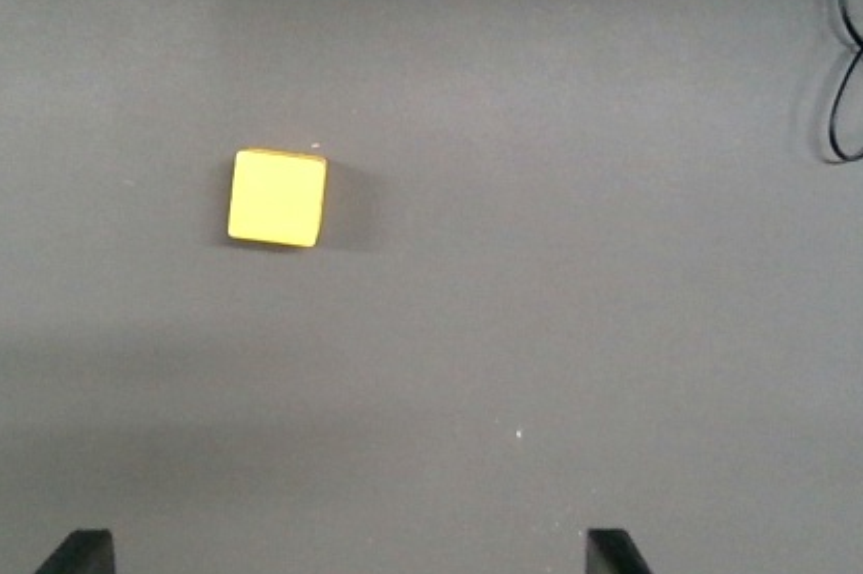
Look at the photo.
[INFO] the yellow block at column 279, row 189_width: 2.0 in.
